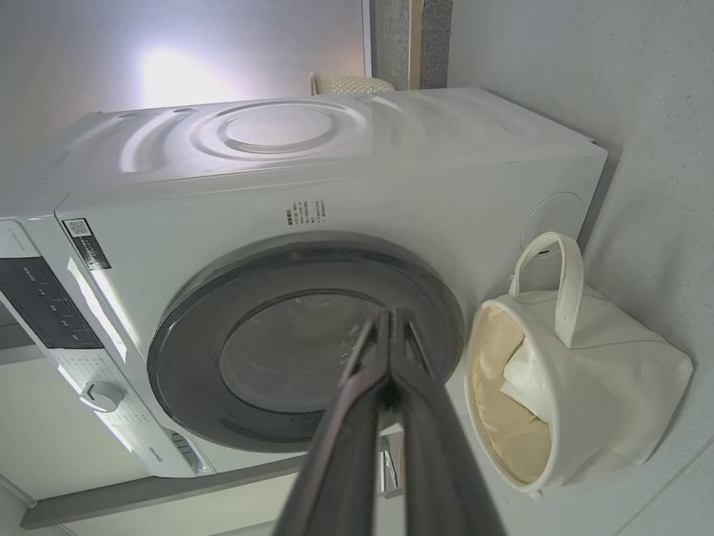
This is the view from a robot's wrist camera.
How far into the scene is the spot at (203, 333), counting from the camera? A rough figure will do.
50cm

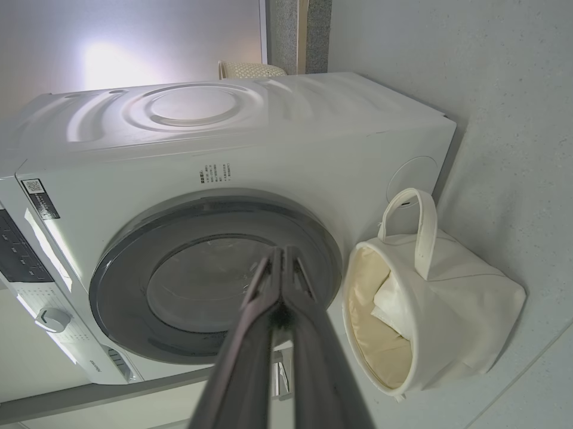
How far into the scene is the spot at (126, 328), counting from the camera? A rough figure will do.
55cm

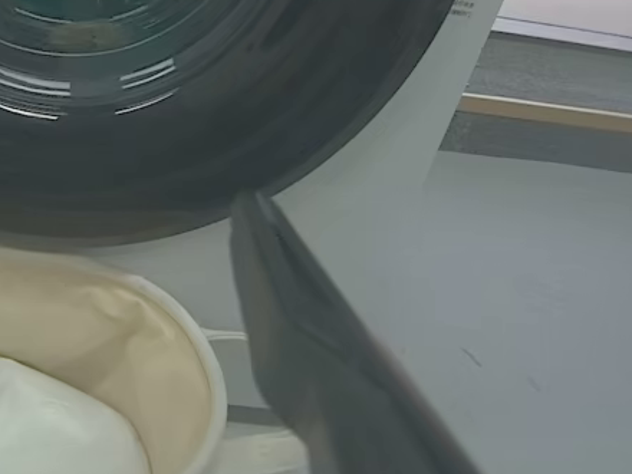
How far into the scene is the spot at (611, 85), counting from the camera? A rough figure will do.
151cm

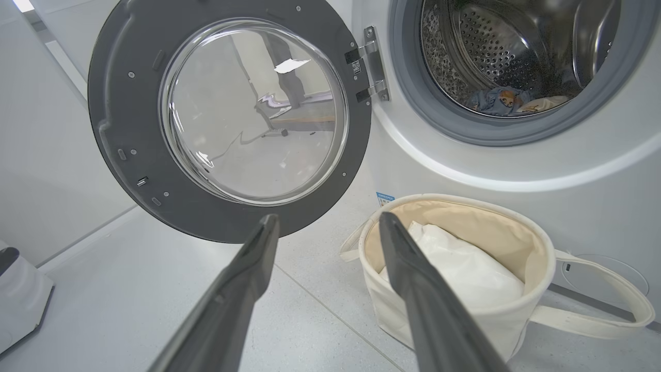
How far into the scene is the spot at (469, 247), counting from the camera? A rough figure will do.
52cm

